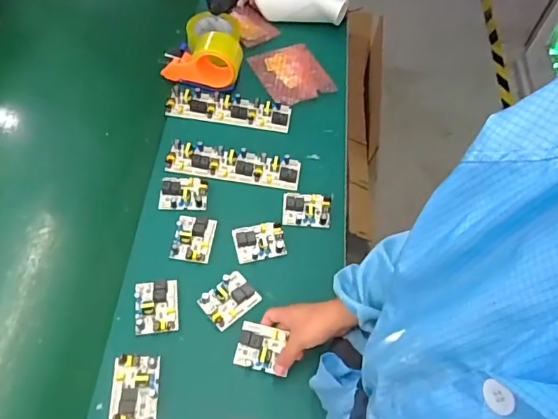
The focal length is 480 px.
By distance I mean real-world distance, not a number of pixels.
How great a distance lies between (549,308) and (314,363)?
0.456 meters

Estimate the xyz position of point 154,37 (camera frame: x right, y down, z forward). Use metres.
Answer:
(-0.283, -0.393, 1.104)

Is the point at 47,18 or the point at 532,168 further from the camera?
the point at 47,18

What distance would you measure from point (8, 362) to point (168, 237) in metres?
0.294

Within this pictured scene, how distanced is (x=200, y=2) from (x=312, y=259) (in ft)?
2.488

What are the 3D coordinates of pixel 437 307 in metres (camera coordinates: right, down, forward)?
(0.121, 0.075, 0.369)

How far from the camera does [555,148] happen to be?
0.305m

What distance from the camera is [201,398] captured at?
0.680 m

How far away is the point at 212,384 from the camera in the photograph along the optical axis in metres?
0.690

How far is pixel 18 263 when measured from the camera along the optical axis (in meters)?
0.794

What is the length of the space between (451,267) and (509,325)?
2.88 inches

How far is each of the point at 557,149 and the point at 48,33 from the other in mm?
1135

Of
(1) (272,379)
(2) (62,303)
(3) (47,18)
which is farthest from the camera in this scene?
(3) (47,18)

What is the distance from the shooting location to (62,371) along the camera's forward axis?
73.5 cm

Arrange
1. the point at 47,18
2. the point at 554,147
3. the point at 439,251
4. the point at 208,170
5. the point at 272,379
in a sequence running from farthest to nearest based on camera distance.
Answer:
the point at 47,18 → the point at 208,170 → the point at 272,379 → the point at 439,251 → the point at 554,147

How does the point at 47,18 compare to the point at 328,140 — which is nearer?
the point at 328,140

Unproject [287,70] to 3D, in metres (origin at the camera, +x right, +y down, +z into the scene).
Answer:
(0.017, -0.295, 1.025)

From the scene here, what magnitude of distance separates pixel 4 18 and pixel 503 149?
47.49 inches

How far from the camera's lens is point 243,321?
73.1 cm

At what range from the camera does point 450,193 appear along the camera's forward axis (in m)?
0.372

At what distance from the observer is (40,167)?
902mm

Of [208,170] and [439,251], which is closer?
[439,251]

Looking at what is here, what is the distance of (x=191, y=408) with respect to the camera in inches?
26.51
